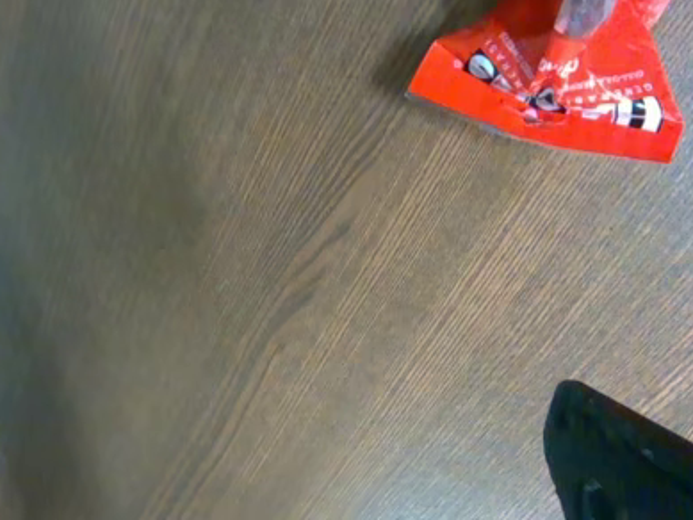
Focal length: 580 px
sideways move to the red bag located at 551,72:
right 12.2 cm
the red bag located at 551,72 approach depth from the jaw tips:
17.5 cm
